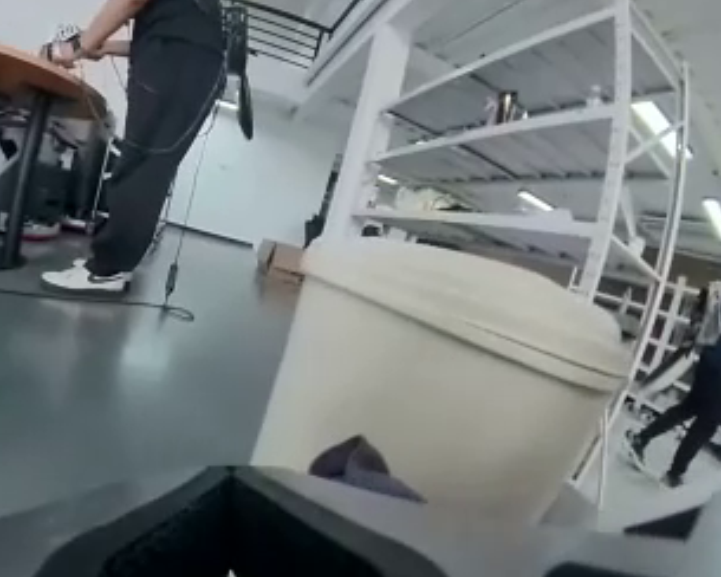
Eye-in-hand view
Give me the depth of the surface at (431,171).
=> 2.63 metres
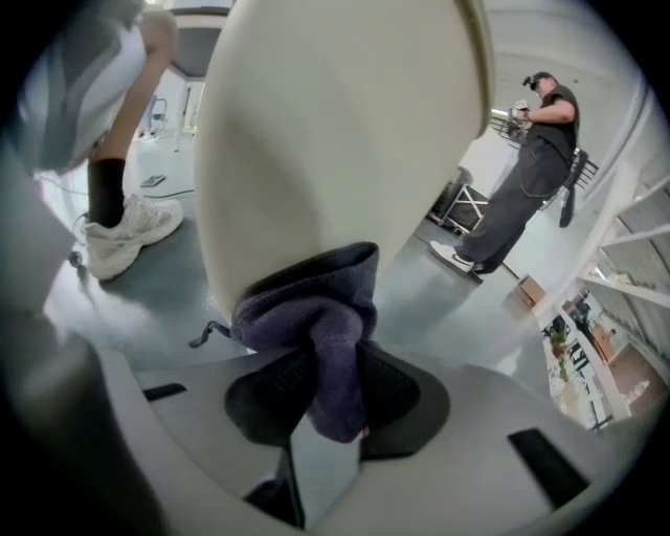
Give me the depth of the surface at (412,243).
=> 0.92 metres
